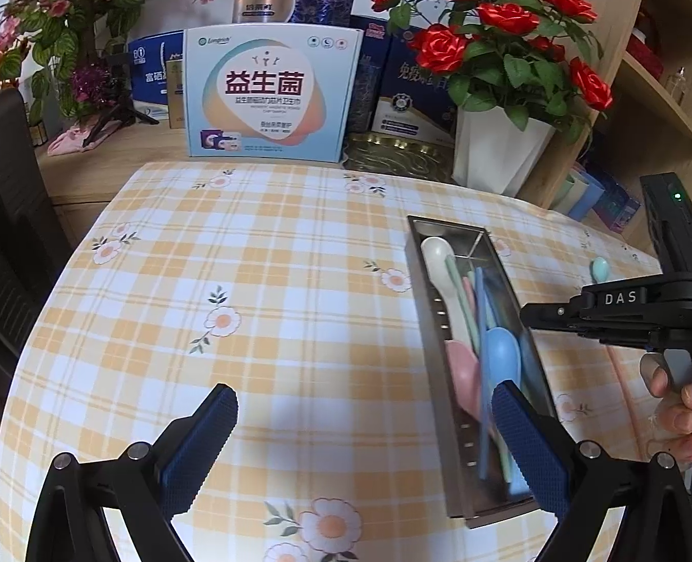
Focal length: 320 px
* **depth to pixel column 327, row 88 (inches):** 16.6
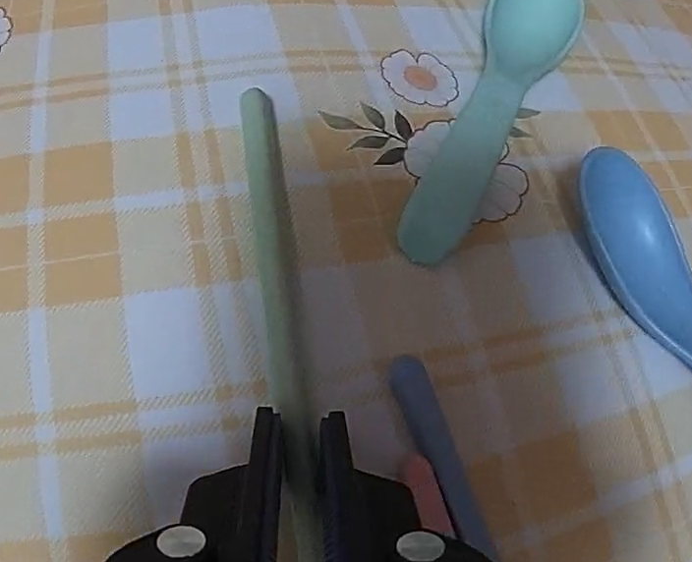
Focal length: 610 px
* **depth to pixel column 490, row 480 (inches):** 5.3
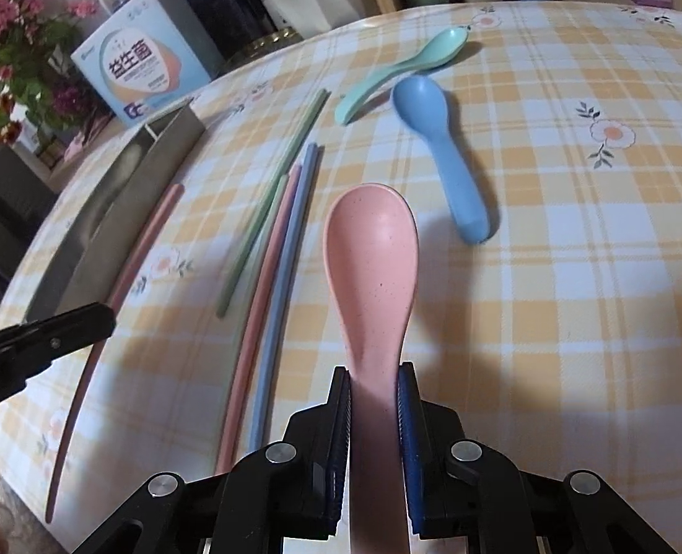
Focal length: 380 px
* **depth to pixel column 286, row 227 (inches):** 9.1
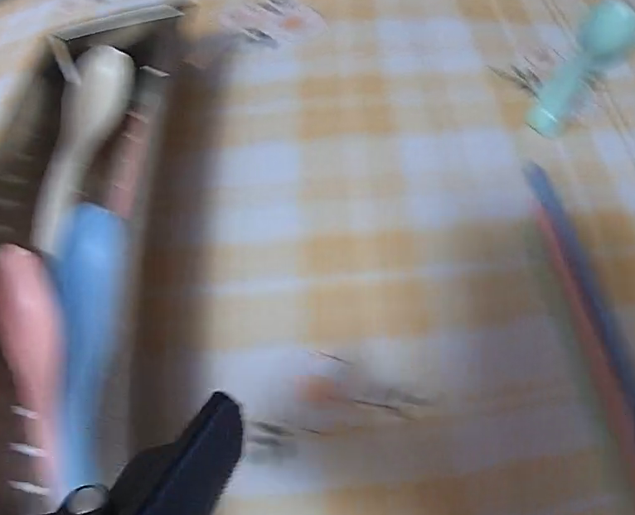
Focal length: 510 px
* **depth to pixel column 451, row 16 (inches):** 11.7
